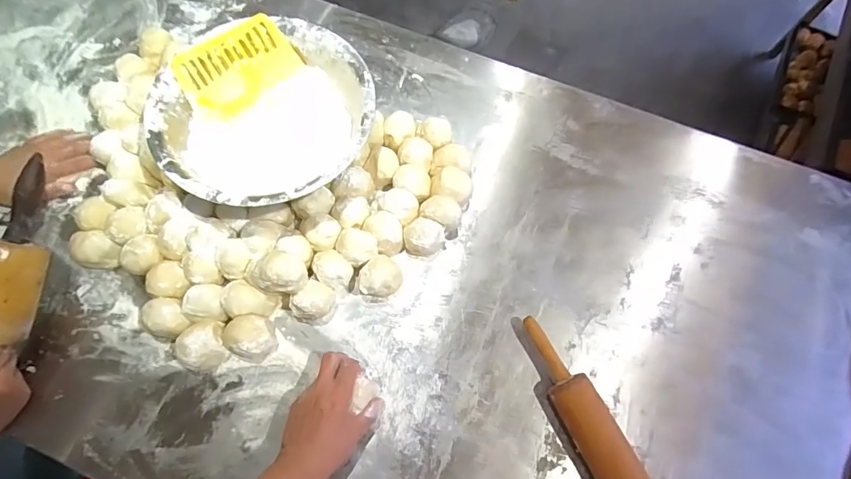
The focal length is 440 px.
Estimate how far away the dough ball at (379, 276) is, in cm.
59.8
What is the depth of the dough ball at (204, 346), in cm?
55.9
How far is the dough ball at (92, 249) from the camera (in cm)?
60.7
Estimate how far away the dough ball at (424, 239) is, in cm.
62.2
